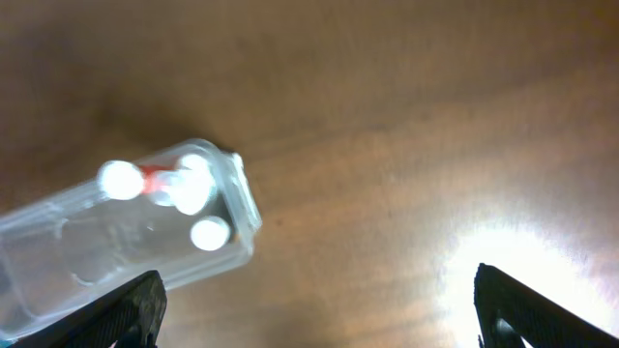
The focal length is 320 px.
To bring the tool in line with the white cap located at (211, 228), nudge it left.
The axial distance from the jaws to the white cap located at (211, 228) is 17.6 cm.
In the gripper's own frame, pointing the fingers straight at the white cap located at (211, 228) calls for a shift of 9.2 cm to the left and 10.0 cm down.
